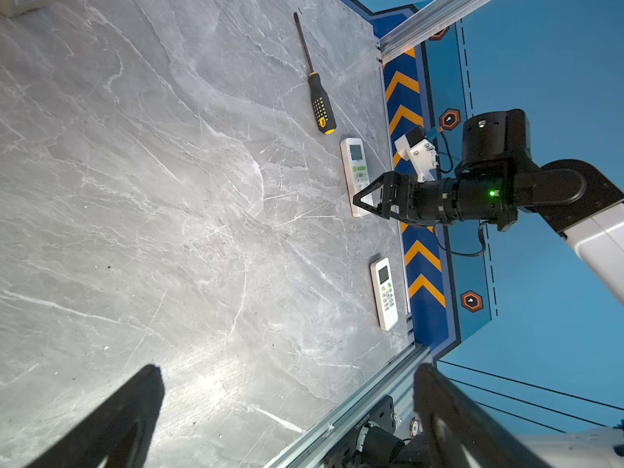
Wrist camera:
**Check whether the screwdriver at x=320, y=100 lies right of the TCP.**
yes

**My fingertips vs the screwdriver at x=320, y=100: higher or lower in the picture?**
lower

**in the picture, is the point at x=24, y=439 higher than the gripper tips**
no

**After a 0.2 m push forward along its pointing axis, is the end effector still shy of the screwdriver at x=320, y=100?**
yes

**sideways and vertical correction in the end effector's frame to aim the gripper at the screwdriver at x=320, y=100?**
right: 0.059 m and up: 0.072 m

